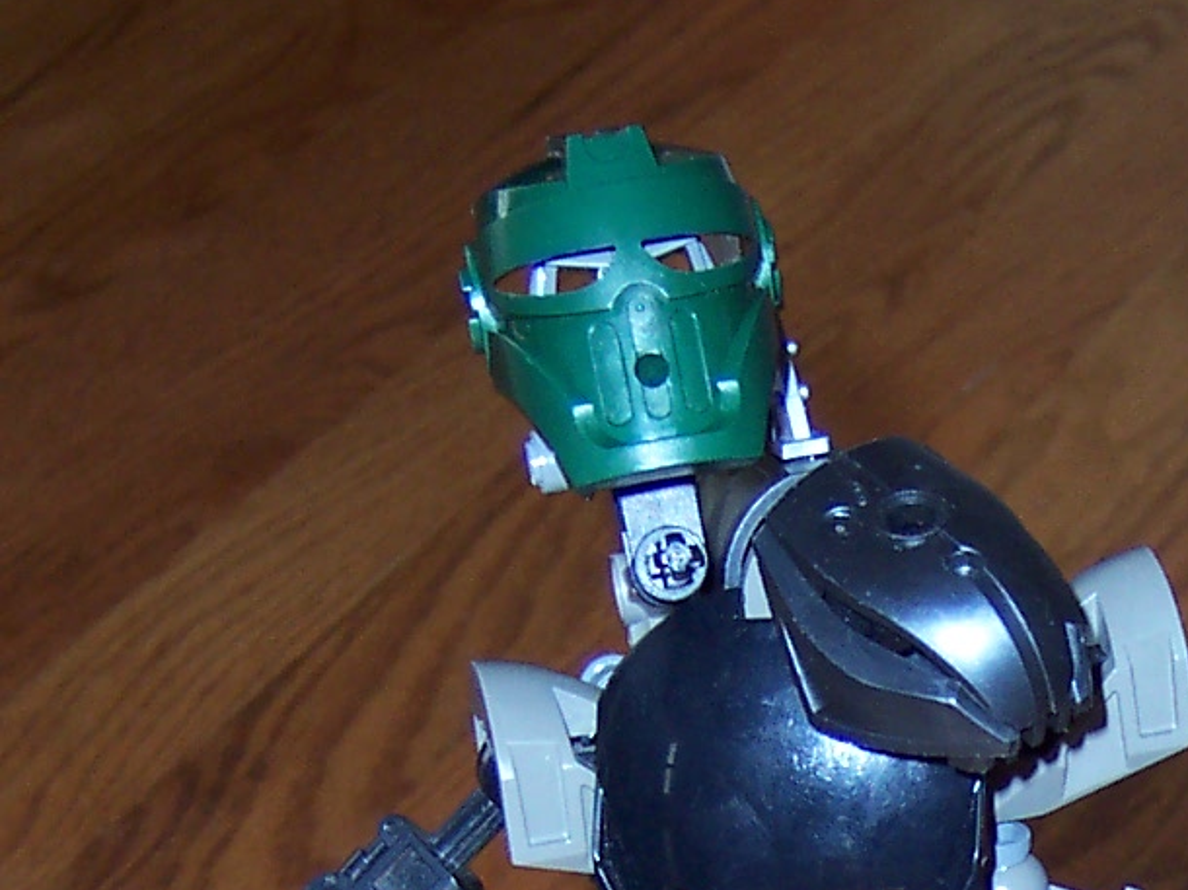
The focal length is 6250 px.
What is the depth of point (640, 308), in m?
0.597
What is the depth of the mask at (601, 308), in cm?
60.8
